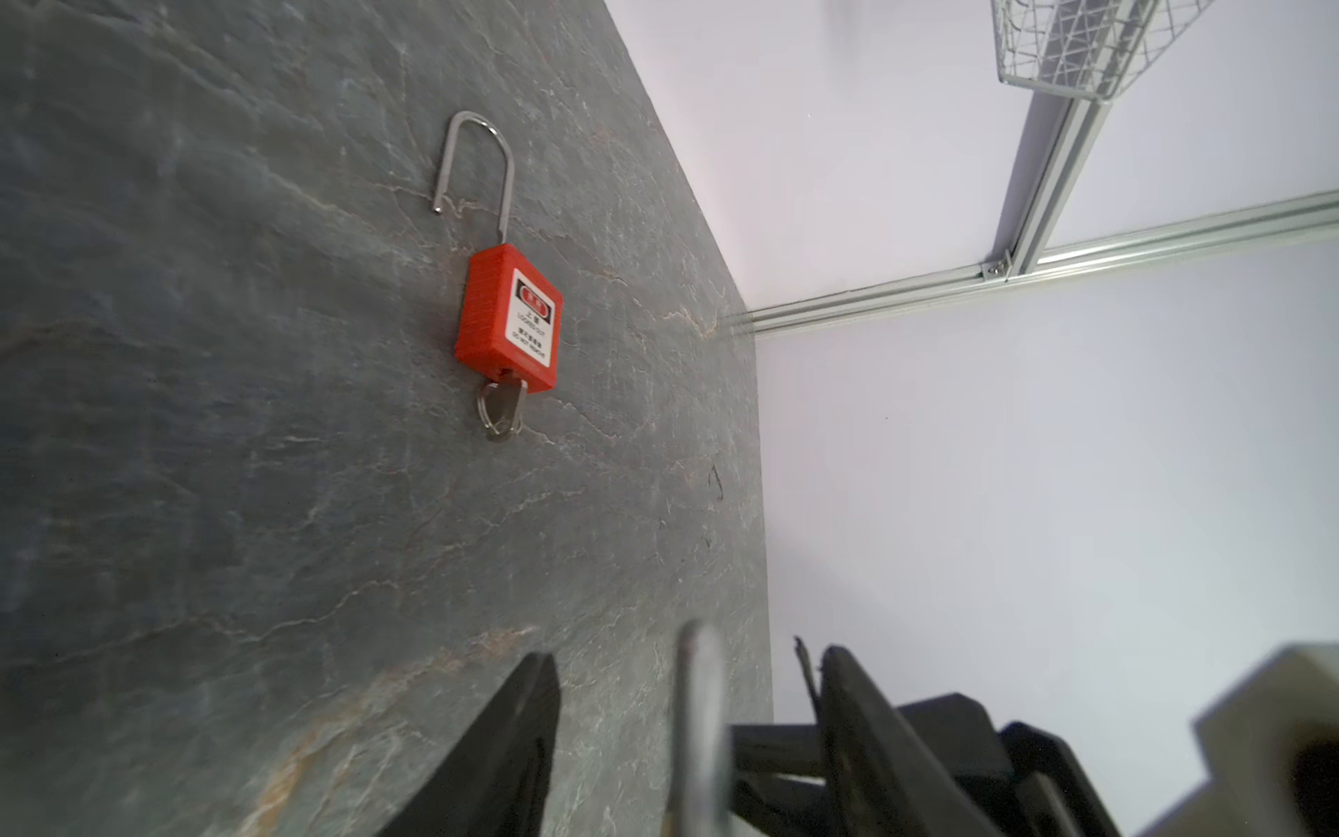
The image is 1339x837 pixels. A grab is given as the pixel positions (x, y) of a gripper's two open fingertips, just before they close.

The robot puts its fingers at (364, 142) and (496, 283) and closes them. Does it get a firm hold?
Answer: No

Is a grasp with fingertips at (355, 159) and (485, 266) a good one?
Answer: No

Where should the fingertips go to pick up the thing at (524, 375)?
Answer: [[449, 218], [549, 395]]

